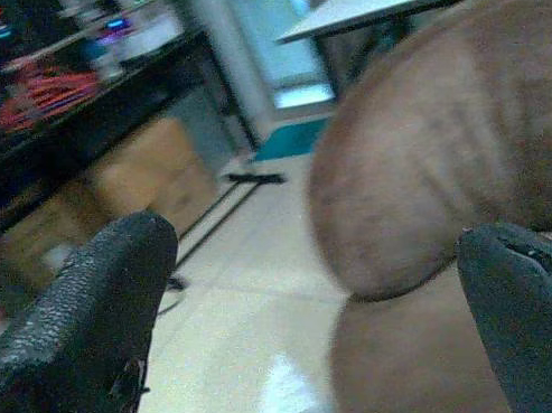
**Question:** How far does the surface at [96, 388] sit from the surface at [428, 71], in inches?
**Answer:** Going straight from the surface at [428, 71] to the surface at [96, 388] covers 29.3 inches.

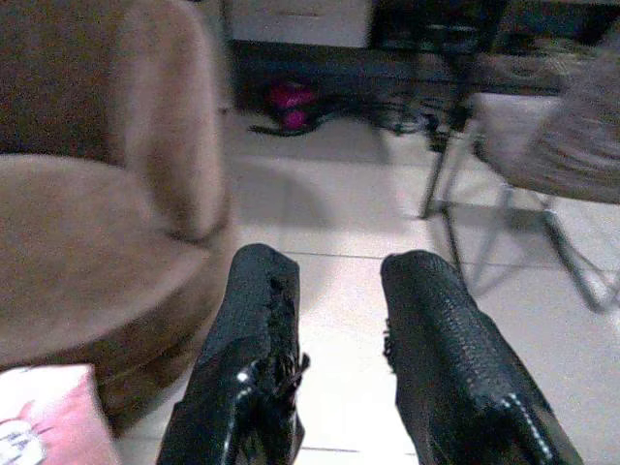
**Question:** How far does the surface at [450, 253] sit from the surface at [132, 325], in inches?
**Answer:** Going straight from the surface at [132, 325] to the surface at [450, 253] covers 37.7 inches.

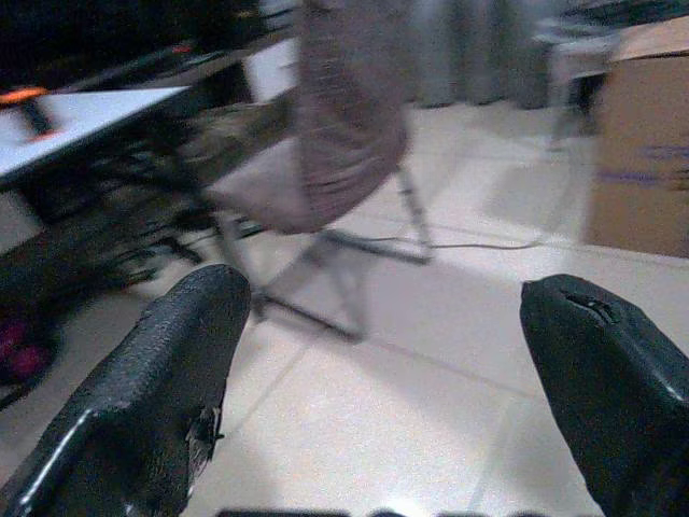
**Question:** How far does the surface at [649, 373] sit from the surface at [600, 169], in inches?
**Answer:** Going straight from the surface at [600, 169] to the surface at [649, 373] covers 49.0 inches.

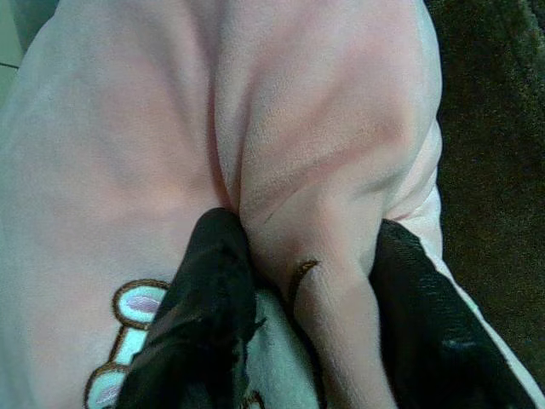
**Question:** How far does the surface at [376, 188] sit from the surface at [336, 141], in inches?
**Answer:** Going straight from the surface at [336, 141] to the surface at [376, 188] covers 0.5 inches.

